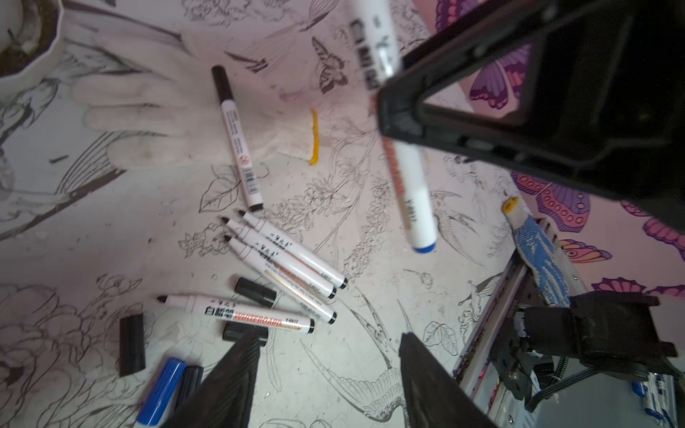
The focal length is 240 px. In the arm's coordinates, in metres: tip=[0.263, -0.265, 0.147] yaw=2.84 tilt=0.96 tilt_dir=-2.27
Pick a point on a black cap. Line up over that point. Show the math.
Black cap: pixel (248, 289)
Spot straight below the gripper: (253, 329)
Gap right in the picture ≈ -0.010 m
Gap up in the picture ≈ 0.029 m
Picture right, in the arm's axes = (cos(yaw), sin(yaw)) = (cos(2.84), sin(2.84)) = (-0.955, 0.297)
Picture up, in the arm's axes = (-sin(yaw), cos(yaw)) = (-0.297, -0.955)
Move = gap right · picture right + gap up · picture up = -0.010 · (-0.955, 0.297) + 0.029 · (-0.297, -0.955) = (0.001, -0.031) m
Target = tip + move = (0.263, -0.265) + (0.001, -0.031) = (0.264, -0.296) m
Distance to move = √(0.001² + (-0.031)²) = 0.031 m
Lined up already (within 0.02 m)? 0.031 ≥ 0.02, so no
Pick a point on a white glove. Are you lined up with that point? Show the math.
White glove: pixel (182, 115)
Spot straight below the gripper: (253, 329)
Gap right in the picture ≈ -0.087 m
Gap up in the picture ≈ 0.169 m
Picture right, in the arm's axes = (cos(yaw), sin(yaw)) = (cos(2.84), sin(2.84)) = (-0.955, 0.297)
Picture up, in the arm's axes = (-sin(yaw), cos(yaw)) = (-0.297, -0.955)
Move = gap right · picture right + gap up · picture up = -0.087 · (-0.955, 0.297) + 0.169 · (-0.297, -0.955) = (0.033, -0.187) m
Target = tip + move = (0.263, -0.265) + (0.033, -0.187) = (0.296, -0.452) m
Distance to move = √(0.033² + (-0.187)²) = 0.190 m
Lined up (within 0.02 m)? 0.190 ≥ 0.02, so no
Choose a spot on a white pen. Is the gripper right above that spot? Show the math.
White pen: pixel (260, 225)
Spot straight below the gripper: (253, 329)
Gap right in the picture ≈ -0.007 m (measured in the arm's xy plane; from this camera angle, the point appears right of the landing spot)
Gap up in the picture ≈ 0.083 m
Picture right, in the arm's axes = (cos(yaw), sin(yaw)) = (cos(2.84), sin(2.84)) = (-0.955, 0.297)
Picture up, in the arm's axes = (-sin(yaw), cos(yaw)) = (-0.297, -0.955)
Move = gap right · picture right + gap up · picture up = -0.007 · (-0.955, 0.297) + 0.083 · (-0.297, -0.955) = (-0.018, -0.081) m
Target = tip + move = (0.263, -0.265) + (-0.018, -0.081) = (0.245, -0.346) m
Distance to move = √((-0.018)² + (-0.081)²) = 0.083 m
Lined up (within 0.02 m)? 0.083 ≥ 0.02, so no
